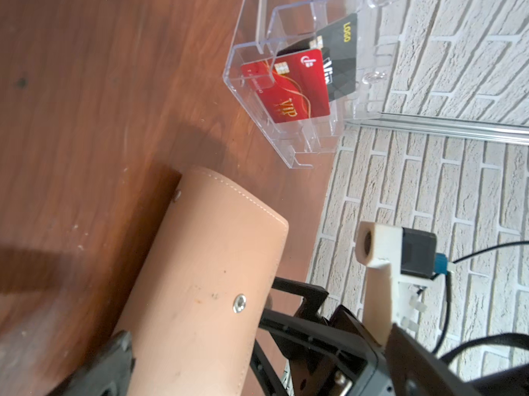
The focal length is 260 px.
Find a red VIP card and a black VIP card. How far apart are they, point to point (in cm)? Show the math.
Red VIP card: at (296, 99), depth ≈ 20.9 cm
Black VIP card: at (334, 40), depth ≈ 17.0 cm
Difference in the image plane ≈ 3.1 cm
Depth difference = 20.9 - 17.0 = 3.9 cm
Distance = √(difference in the image plane² + depth difference²) = √(3.1² + 3.9²) = 5.0 cm
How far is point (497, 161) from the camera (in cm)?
69.7
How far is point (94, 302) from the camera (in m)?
0.110
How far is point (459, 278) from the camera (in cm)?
65.1
